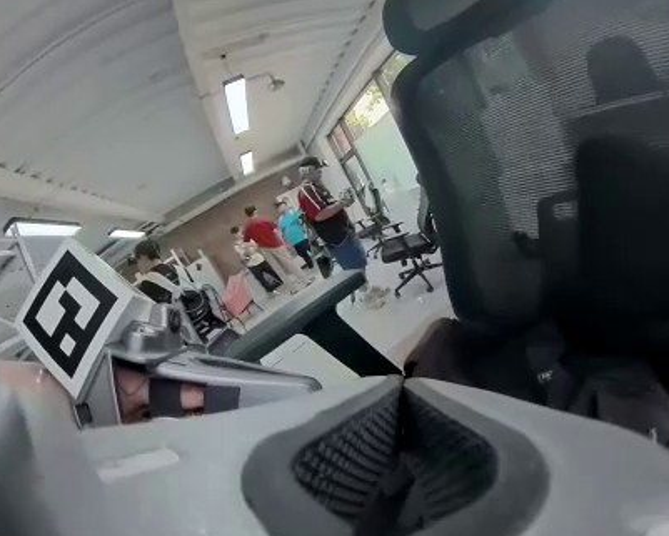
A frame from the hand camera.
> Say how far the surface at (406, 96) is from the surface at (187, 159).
Approx. 4263 mm
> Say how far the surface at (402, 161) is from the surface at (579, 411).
Approx. 3486 mm
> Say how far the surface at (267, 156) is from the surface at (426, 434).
Approx. 5893 mm
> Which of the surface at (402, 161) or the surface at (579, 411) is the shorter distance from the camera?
The surface at (579, 411)
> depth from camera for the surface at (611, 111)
Approx. 136 mm
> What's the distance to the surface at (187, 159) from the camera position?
Approx. 3636 mm
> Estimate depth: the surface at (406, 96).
Approx. 399 mm
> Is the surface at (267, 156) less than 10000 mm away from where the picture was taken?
Yes
